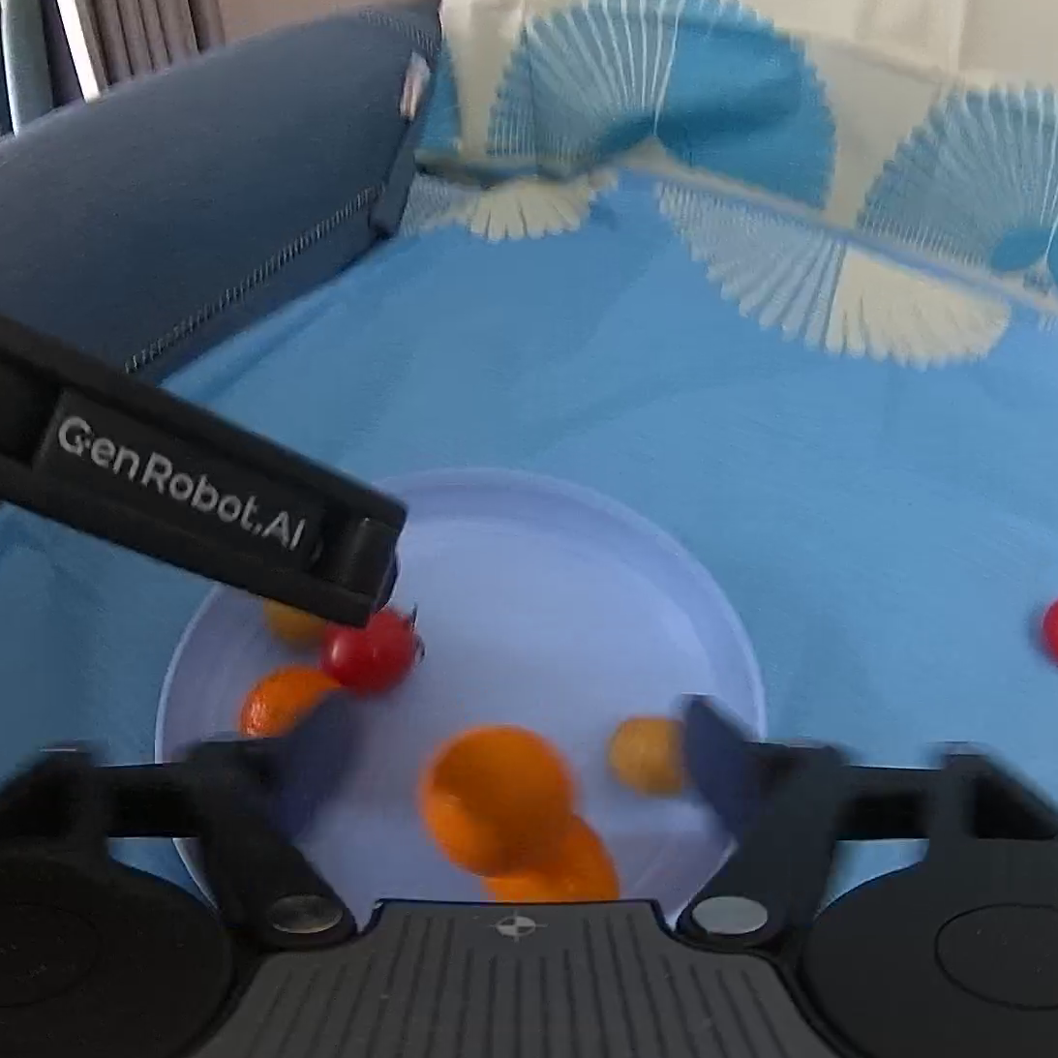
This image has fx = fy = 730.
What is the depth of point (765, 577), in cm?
27.7
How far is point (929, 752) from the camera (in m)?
0.22
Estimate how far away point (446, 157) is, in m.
0.51
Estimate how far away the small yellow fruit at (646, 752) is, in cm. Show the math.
Physical span ≈ 2.4 cm
Endpoints: (646, 716), (646, 794)
Span in pixels = 794 − 716 = 78 px
Distance from the camera = focal length × physical span ÷ span in pixels = 730 × 2.4 ÷ 78 = 22.5 cm
